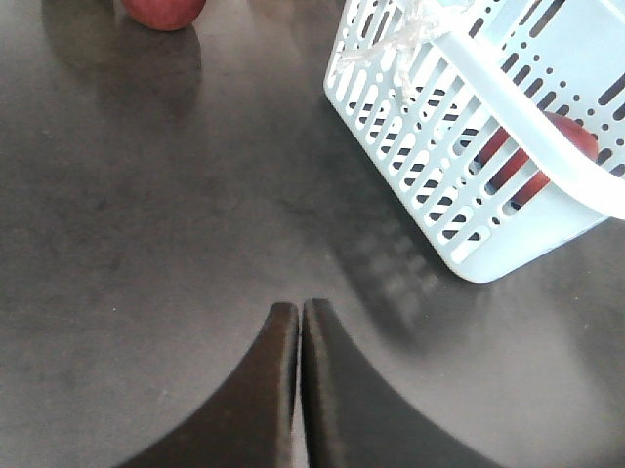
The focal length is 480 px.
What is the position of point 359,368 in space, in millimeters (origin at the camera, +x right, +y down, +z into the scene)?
(11, 27, 86)

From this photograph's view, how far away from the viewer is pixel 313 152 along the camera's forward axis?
1.295ft

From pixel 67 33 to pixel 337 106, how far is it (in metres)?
0.23

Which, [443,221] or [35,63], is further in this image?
[35,63]

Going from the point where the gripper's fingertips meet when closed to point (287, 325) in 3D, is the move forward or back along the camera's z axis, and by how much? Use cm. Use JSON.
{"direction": "back", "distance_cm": 1.9}

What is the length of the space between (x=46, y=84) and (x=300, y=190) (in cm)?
20.7

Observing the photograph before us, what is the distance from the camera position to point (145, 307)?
292 mm

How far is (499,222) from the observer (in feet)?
1.02

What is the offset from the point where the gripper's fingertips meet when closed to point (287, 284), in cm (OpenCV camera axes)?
(-0.8, 1.7, 20.4)

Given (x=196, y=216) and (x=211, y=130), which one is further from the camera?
(x=211, y=130)

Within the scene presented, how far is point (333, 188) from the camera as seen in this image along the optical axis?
1.243 feet

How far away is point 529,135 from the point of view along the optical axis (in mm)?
243

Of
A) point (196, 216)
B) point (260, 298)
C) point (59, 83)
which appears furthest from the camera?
point (59, 83)

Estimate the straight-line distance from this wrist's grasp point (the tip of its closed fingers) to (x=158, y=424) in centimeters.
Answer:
17.5

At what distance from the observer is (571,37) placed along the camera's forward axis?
393mm

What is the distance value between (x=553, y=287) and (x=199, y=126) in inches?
11.97

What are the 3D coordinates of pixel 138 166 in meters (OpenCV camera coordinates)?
(-0.115, -0.035, 0.346)

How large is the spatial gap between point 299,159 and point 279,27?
0.542ft

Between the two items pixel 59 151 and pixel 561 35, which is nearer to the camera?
pixel 59 151

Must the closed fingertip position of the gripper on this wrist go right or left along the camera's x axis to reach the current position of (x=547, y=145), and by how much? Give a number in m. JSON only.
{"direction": "right", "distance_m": 0.120}

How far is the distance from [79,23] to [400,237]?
320 mm

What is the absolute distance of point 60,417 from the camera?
24.9 cm

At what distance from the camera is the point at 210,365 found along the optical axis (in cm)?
28.2

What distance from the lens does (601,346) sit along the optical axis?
1.185 ft

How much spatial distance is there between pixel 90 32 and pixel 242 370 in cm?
40.4

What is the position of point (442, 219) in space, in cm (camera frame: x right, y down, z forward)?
(10.1, 0.4, 34.1)

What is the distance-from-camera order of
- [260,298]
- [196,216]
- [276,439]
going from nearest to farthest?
[276,439], [260,298], [196,216]
